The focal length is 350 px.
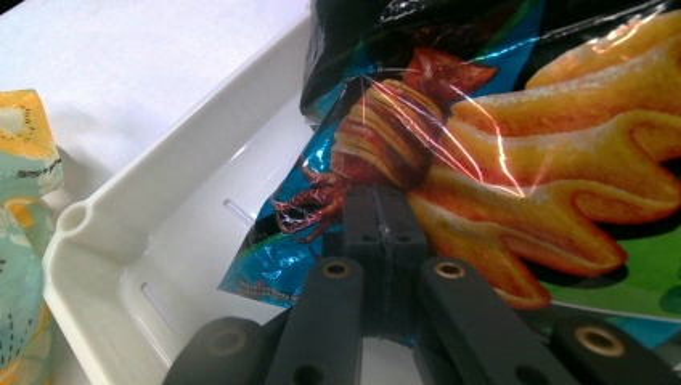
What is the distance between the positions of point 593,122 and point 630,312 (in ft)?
0.145

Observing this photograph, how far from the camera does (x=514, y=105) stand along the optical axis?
8.0 cm

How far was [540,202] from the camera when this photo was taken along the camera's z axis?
77 mm

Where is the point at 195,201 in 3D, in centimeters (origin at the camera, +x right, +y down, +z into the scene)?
(-7.8, 0.5, 18.8)

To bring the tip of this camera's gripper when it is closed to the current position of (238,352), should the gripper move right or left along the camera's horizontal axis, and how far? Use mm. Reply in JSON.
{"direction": "left", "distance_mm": 24}

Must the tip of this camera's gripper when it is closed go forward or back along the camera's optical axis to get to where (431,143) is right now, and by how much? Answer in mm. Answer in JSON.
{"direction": "back", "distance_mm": 22}

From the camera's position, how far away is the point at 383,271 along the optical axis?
0.253 feet

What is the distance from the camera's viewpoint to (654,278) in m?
0.071

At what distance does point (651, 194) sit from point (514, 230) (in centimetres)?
2.5

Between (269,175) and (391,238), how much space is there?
121mm

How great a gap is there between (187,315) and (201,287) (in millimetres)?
13

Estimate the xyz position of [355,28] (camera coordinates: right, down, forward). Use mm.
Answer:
(5, -47, 99)

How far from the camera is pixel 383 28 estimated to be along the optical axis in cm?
9.5

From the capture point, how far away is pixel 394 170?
0.316 ft

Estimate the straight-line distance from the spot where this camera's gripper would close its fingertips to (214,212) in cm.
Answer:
10.2

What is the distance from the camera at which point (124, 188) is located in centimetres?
15.9

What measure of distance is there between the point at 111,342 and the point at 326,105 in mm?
120

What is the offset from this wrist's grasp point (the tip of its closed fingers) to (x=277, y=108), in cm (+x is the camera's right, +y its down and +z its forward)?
(-4.6, -5.6, 9.2)

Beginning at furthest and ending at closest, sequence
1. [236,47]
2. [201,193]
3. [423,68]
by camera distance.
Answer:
[236,47] → [201,193] → [423,68]

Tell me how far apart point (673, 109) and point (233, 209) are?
0.546 feet

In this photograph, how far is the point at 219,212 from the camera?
0.182 meters

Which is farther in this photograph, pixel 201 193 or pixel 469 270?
pixel 201 193

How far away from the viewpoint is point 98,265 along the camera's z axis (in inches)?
6.26

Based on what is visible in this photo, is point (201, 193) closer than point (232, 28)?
Yes

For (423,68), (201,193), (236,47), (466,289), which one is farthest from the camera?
(236,47)

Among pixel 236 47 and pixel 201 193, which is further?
pixel 236 47

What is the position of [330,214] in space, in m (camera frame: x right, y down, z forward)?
(-0.003, 0.006, 0.100)
